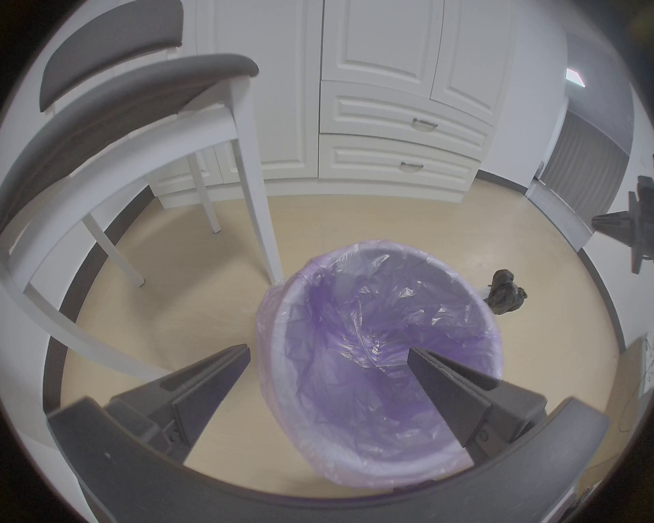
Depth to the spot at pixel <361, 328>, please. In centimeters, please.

26.7 cm

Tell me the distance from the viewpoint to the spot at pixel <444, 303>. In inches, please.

7.7 in

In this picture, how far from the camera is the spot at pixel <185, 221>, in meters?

0.619 m

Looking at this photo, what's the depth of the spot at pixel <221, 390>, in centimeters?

6.2 cm

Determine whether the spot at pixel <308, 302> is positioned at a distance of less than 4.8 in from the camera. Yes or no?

no

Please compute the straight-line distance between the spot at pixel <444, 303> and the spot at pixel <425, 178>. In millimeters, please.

739 mm

